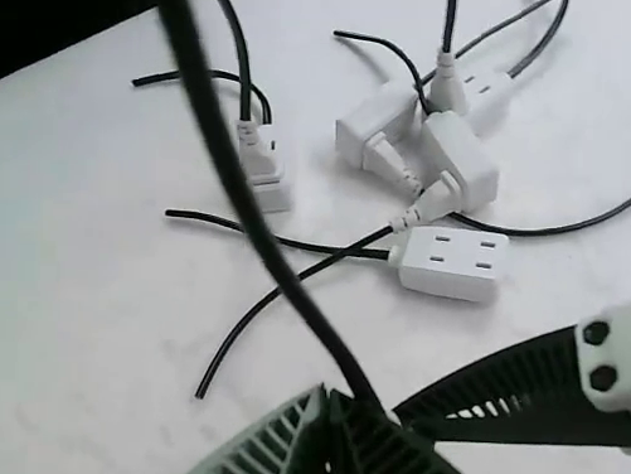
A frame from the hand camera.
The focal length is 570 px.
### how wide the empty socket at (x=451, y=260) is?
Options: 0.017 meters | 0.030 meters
0.030 meters

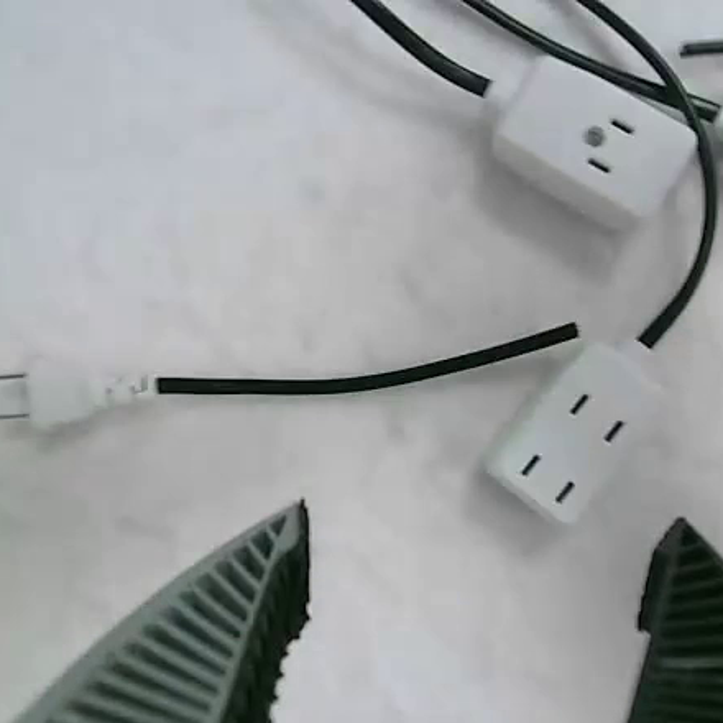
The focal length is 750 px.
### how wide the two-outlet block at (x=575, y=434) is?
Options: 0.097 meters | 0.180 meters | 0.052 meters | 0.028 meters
0.028 meters

